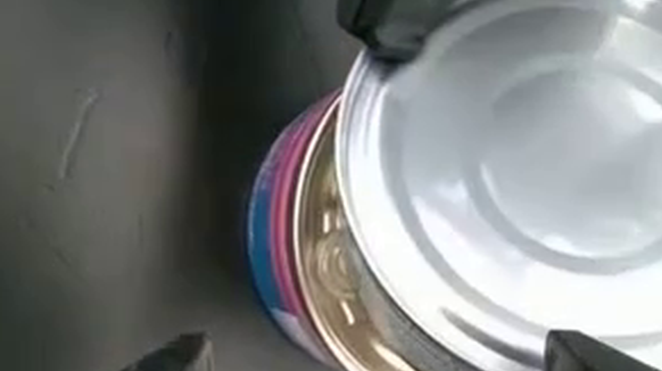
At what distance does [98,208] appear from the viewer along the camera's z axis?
178 mm

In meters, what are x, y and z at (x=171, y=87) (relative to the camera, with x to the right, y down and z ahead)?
(-0.040, -0.024, 0.188)

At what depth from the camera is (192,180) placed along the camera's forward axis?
18.9 centimetres

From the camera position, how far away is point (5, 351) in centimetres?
16.7

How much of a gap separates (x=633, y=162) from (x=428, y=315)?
0.046m

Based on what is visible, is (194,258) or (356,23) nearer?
(356,23)

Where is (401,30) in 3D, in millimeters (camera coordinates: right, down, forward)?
(12, -26, 129)

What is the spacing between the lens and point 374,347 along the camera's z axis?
0.143 meters

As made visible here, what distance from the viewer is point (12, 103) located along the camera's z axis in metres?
0.172

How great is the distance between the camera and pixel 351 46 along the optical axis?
210 millimetres

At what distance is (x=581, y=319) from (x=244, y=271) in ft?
0.304

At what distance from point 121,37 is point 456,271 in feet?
0.348

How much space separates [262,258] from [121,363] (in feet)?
0.144

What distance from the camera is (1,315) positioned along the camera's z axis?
16.7 centimetres

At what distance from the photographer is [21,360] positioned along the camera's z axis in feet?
0.552

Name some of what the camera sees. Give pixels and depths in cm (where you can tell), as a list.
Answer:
- pink-labelled tin (280, 253)
- top tin (592, 153): 13.2 cm
